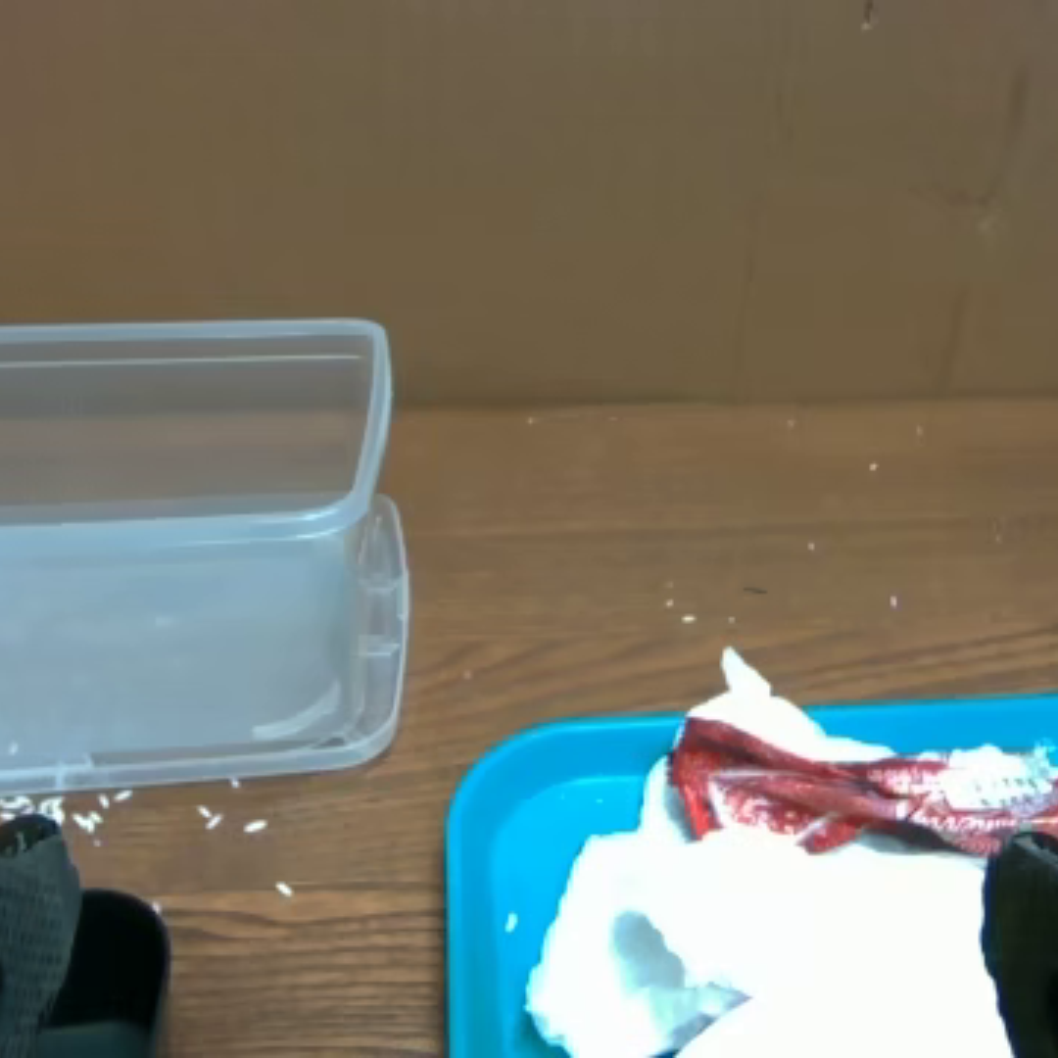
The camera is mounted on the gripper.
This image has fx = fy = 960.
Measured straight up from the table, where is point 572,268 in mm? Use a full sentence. Point 572,268 is 89 mm above the table.
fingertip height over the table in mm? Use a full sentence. To bring its tips level with the table, the hand must descend 167 mm.
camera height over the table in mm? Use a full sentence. The camera is 245 mm above the table.
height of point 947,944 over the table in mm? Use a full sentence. Point 947,944 is 25 mm above the table.
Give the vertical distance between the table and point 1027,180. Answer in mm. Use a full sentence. Measured up from the table, point 1027,180 is at 142 mm.
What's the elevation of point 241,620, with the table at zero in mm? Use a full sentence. Point 241,620 is 63 mm above the table.
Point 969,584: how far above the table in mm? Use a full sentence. Relative to the table, the height of point 969,584 is 0 mm.
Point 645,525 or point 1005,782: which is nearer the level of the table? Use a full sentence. Of point 645,525 and point 1005,782, point 645,525 is lower.
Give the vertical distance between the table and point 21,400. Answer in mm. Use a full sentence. Measured up from the table, point 21,400 is at 69 mm.
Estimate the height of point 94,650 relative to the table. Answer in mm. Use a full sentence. Point 94,650 is 56 mm above the table.
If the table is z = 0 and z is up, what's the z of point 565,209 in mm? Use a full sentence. Point 565,209 is 124 mm above the table.
